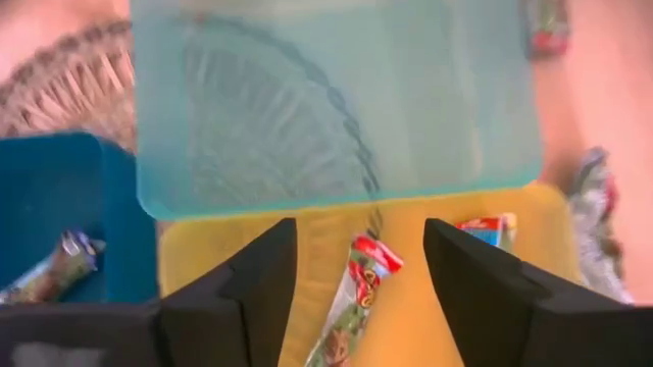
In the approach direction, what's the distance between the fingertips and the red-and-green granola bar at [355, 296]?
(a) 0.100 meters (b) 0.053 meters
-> (a)
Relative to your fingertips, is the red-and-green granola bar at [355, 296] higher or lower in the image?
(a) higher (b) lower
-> (b)
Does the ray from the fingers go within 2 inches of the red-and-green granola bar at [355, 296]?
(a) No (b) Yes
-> (a)
